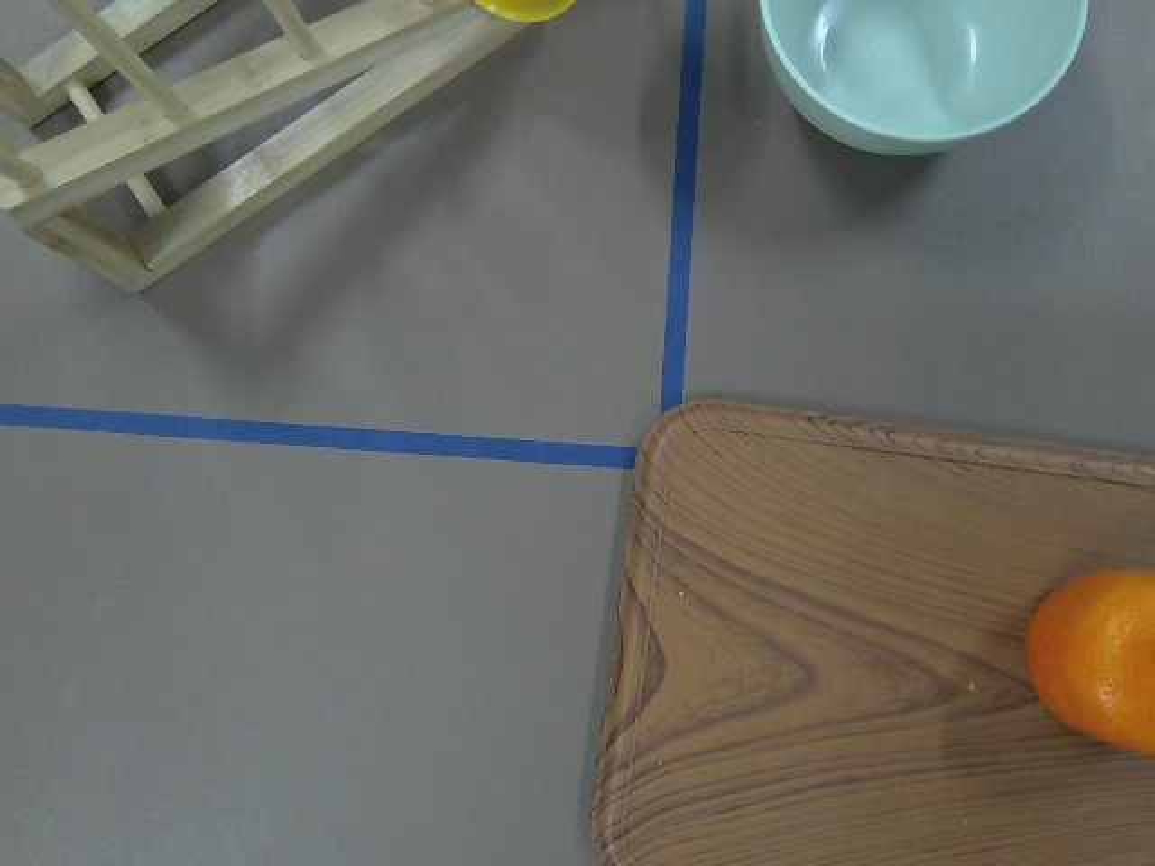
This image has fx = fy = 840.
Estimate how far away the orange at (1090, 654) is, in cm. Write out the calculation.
Physical size ~ 6.2 cm
Edge pixels: (1090, 574), (1090, 737)
Apparent size = 737 - 574 = 163 px
Distance = focal length * physical size / apparent size = 840 * 6.2 / 163 = 32.0 cm
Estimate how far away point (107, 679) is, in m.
0.374
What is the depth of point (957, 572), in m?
0.359
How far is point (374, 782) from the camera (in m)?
0.367
